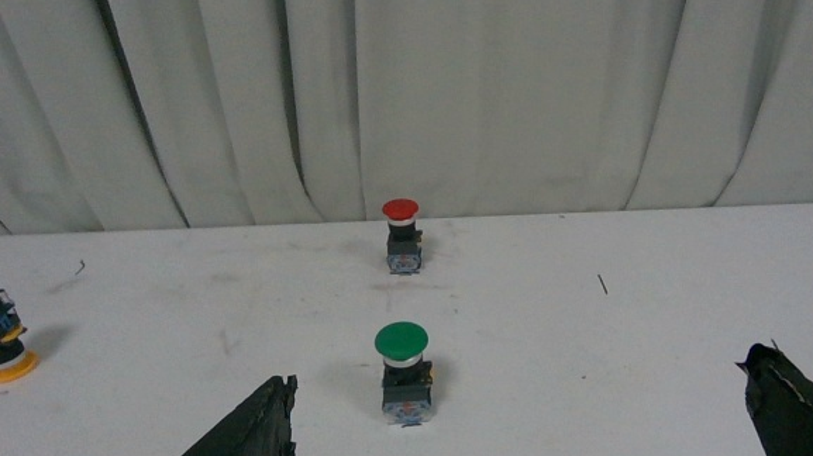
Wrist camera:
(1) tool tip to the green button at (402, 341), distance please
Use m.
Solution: 0.31
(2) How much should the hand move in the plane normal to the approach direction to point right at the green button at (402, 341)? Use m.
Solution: 0.04 to the left, 0.19 down
